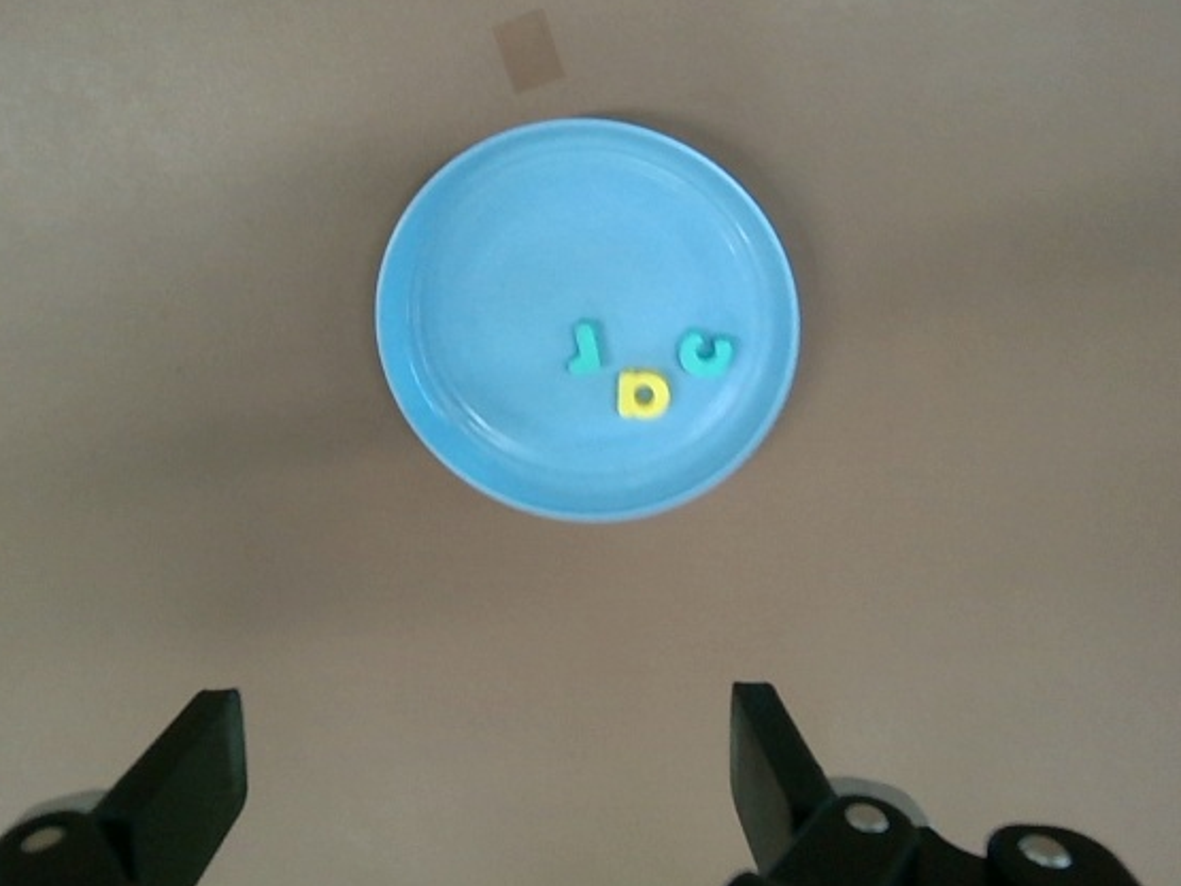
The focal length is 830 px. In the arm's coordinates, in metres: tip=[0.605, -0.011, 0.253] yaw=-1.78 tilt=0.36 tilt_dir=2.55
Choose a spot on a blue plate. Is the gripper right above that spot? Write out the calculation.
Blue plate: at (588, 299)
Where the gripper would land: (596, 300)
Offset right in the image: about -0.004 m
Offset up in the image: about 0.000 m
Image right, in the arm's axes = (cos(yaw), sin(yaw)) = (cos(-1.78), sin(-1.78)) = (-0.208, -0.978)
Image up, in the arm's axes = (-sin(yaw), cos(yaw)) = (0.978, -0.208)
Move = offset right * image right + offset up * image up = -0.004 * (-0.208, -0.978) + 0.000 * (0.978, -0.208) = (0.001, 0.004) m
Goal = tip + move = (0.605, -0.011) + (0.001, 0.004) = (0.606, -0.007) m
Length of the move = sqrt(0.001^2 + 0.004^2) = 0.004 m
Lined up (within 0.02 m)? 0.004 < 0.02, so yes
